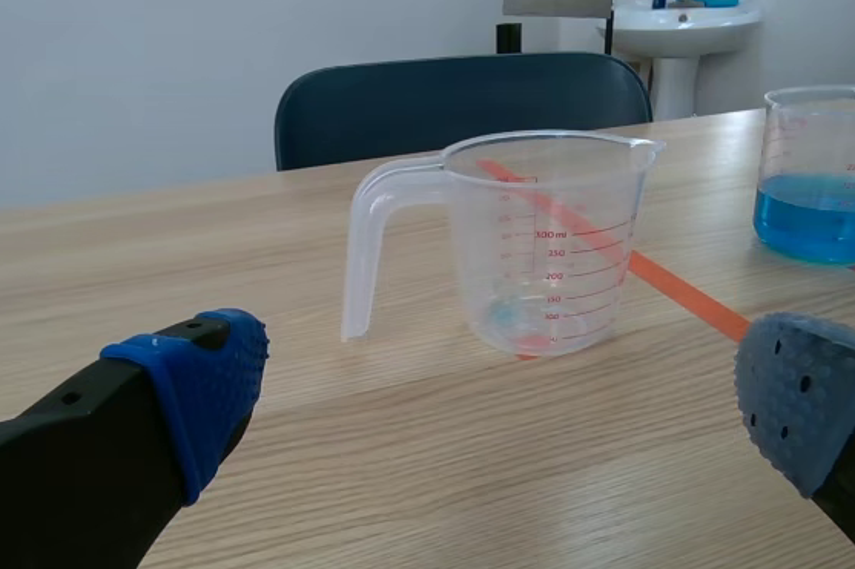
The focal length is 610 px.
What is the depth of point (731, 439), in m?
0.229
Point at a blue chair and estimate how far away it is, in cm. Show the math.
Position in the image: (441, 106)
Endpoints: (275, 123), (637, 75)
Size in pixels = sqrt((637 - 275)^2 + (123 - 75)^2) = 365 px
True size ≈ 42.5 cm
Depth = focal length * true size / size in pixels = 610 * 42.5 / 365 = 71.0 cm
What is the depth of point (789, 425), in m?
0.097
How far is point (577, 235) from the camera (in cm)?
24.0
